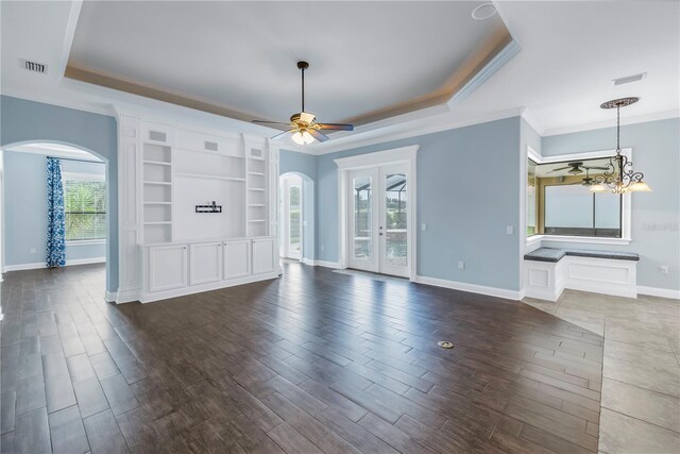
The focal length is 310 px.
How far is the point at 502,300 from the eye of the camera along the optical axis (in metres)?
4.78

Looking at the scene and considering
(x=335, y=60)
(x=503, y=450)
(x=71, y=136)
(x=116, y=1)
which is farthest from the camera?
(x=71, y=136)

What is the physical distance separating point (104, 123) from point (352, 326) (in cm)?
474

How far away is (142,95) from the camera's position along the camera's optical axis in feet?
14.7

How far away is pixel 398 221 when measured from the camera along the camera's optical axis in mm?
6574

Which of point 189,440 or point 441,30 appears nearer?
point 189,440

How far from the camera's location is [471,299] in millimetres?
4832

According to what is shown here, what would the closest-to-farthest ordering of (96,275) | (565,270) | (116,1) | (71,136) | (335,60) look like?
(116,1)
(335,60)
(71,136)
(565,270)
(96,275)

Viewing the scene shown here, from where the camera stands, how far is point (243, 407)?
2174 mm

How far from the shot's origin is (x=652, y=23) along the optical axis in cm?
257

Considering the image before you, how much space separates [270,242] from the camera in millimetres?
6422

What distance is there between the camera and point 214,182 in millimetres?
5930

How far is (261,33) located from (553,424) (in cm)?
405

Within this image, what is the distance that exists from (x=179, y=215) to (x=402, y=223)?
4331mm

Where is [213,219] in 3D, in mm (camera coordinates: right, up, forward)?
(-2462, 144, 5934)

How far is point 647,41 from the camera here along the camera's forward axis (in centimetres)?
284

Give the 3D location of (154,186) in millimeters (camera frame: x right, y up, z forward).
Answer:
(-3146, 685, 5191)

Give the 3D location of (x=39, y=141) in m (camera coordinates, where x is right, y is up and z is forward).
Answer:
(-4.14, 1.17, 4.21)

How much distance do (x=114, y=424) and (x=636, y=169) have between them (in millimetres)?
7375

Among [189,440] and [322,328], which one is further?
[322,328]

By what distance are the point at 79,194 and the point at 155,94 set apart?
18.7 feet

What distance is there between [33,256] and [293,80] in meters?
8.03
